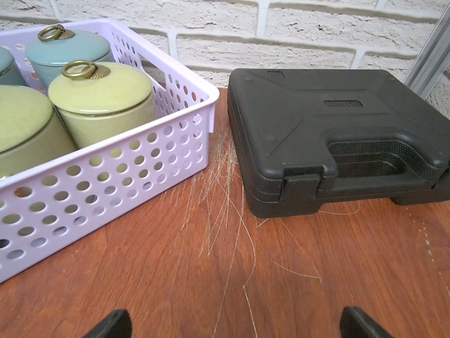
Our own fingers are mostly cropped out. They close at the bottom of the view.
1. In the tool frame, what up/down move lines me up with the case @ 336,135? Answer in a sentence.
The up/down move of the end effector in its own frame that lines it up with the case @ 336,135 is 1.6 inches up.
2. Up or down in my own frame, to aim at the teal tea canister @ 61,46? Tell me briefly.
Direction: up.
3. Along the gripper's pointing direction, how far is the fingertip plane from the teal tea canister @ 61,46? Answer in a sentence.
I'd say 7.9 inches.
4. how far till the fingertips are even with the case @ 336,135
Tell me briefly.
About 5.8 inches, forward only.
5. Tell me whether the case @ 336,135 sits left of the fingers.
no
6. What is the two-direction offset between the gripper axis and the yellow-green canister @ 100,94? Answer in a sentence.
Slide 4.3 inches to the left and 3.0 inches up.
